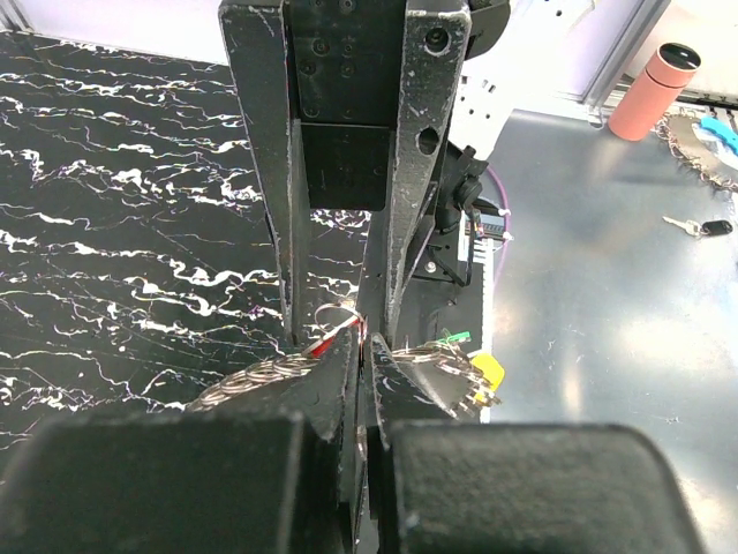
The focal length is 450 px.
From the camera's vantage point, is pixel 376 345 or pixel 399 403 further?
pixel 376 345

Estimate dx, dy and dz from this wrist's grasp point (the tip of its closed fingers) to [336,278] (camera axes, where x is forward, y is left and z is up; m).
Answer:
(0.429, 0.042, 0.022)

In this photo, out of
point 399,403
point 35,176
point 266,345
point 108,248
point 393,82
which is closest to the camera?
point 399,403

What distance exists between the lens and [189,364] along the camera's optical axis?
1.680ft

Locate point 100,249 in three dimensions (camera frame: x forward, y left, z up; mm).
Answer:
(573, 346, 40)

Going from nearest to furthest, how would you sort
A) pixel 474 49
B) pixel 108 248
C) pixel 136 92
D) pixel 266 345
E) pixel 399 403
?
1. pixel 399 403
2. pixel 474 49
3. pixel 266 345
4. pixel 108 248
5. pixel 136 92

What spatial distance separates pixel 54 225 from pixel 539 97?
766 millimetres

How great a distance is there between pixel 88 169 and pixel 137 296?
22.8 centimetres

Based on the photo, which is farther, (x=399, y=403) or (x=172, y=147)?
(x=172, y=147)

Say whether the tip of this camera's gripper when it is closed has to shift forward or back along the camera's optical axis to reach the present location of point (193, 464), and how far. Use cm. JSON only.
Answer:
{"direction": "back", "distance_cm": 11.1}

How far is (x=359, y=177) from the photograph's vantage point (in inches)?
8.14

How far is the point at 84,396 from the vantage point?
48.7 cm

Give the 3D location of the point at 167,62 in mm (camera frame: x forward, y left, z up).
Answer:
(746, 340, 365)

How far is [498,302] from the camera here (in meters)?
0.577

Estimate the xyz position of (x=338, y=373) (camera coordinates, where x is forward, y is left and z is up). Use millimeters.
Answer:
(102, 7, -21)

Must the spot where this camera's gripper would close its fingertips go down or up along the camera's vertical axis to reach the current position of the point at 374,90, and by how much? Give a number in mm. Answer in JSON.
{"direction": "up", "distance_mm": 92}

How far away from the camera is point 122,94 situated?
705 millimetres

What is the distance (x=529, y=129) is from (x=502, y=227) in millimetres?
214

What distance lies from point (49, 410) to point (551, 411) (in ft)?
1.826

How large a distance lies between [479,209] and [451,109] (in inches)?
19.74

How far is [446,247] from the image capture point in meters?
0.601

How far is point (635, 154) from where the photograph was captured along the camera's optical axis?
720 mm

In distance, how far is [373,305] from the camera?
56.7 cm

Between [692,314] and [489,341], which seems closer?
[489,341]

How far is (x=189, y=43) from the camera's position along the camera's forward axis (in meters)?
0.763

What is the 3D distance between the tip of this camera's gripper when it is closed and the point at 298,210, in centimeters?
5.7

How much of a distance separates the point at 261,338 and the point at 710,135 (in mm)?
802
